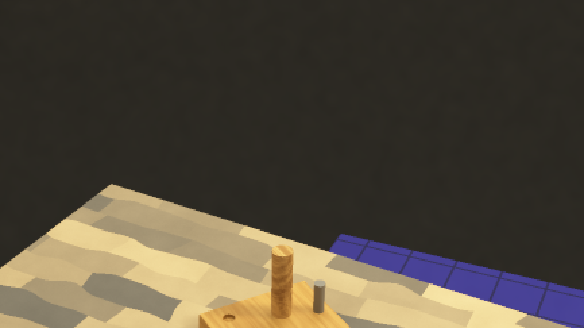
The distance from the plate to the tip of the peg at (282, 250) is 5.2 cm.
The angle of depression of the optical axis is 30 degrees.
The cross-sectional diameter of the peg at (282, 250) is 1.4 cm.
